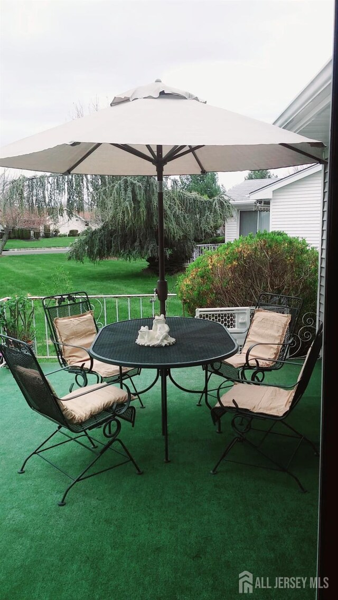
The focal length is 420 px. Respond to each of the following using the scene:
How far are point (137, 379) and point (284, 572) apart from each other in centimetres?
287

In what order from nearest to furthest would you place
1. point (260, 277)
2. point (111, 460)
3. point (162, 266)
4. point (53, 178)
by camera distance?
point (111, 460) → point (162, 266) → point (260, 277) → point (53, 178)

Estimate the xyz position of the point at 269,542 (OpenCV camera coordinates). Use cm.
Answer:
(51, 123, 213)

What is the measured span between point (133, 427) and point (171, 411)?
0.44 metres

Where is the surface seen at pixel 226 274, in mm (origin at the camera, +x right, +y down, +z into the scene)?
(791, -357, 5820)

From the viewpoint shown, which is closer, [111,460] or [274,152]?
[111,460]

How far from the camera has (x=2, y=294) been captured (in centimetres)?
1155

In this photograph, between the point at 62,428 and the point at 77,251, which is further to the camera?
the point at 77,251

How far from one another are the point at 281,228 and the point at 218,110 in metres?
7.00

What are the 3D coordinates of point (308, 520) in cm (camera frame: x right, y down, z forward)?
(76, 120, 230)

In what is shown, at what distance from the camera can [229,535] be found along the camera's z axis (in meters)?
2.19

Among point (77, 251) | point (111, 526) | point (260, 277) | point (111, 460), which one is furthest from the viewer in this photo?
point (77, 251)

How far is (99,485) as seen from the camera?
105 inches

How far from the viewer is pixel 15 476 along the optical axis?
278cm

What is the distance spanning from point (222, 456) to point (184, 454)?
385mm

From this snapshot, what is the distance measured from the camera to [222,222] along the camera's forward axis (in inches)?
508

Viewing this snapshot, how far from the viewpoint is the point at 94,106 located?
11.2 metres

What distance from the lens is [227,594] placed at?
1.83 metres

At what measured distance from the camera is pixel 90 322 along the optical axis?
4023mm

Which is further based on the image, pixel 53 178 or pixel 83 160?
pixel 53 178

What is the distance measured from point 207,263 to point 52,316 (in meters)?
2.73

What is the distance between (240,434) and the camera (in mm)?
2678

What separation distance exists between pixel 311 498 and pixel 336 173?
2.38m
